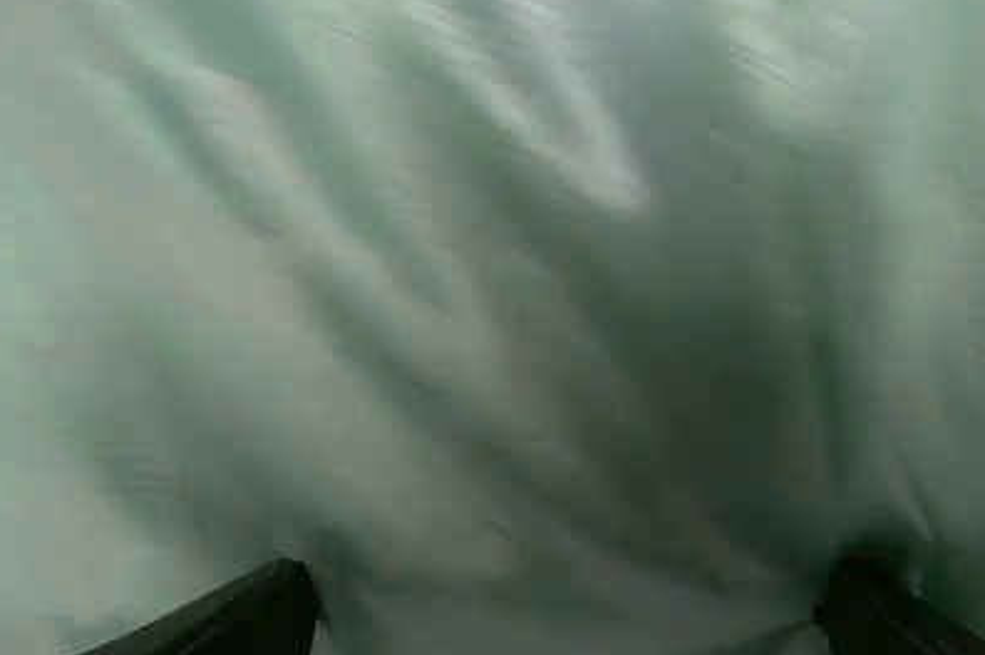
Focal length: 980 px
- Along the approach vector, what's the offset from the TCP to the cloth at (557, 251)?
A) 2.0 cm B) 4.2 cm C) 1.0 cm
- A)
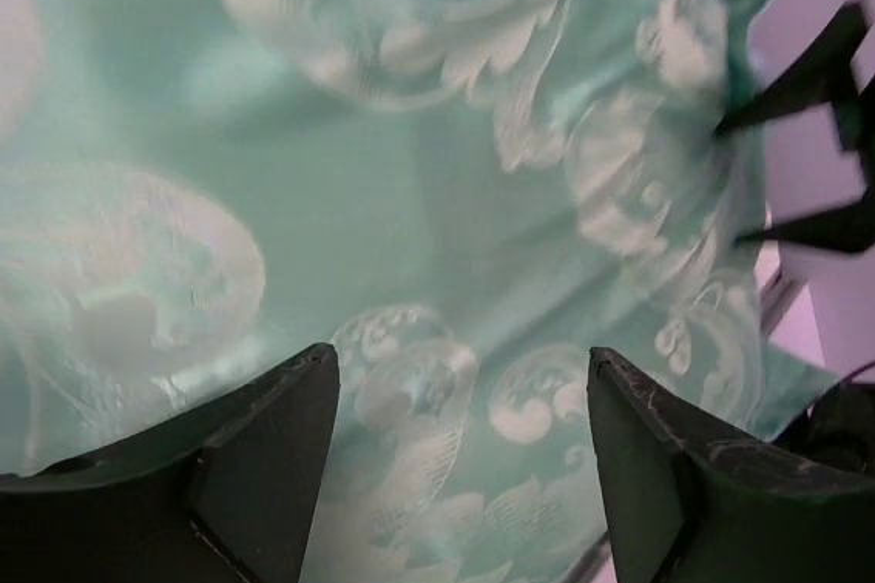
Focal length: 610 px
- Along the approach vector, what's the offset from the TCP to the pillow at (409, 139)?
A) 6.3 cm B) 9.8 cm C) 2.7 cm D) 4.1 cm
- B)
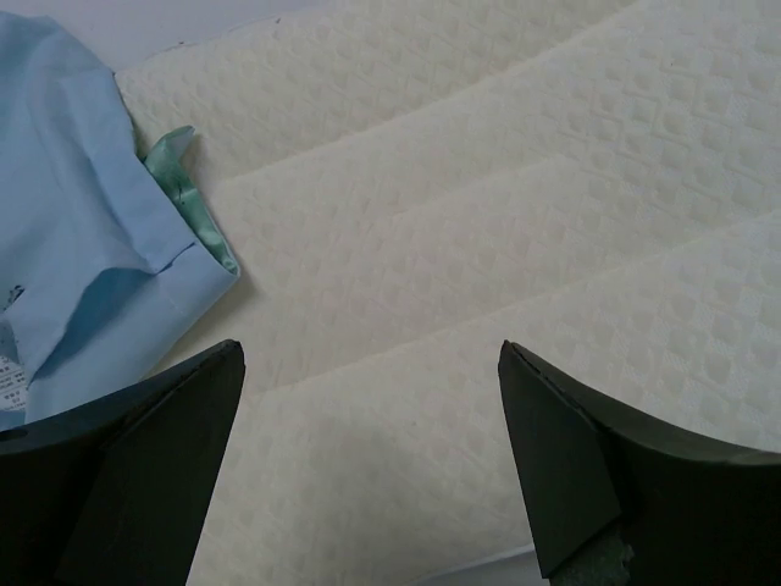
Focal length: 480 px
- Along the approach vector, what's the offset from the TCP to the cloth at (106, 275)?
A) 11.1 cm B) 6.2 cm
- B)
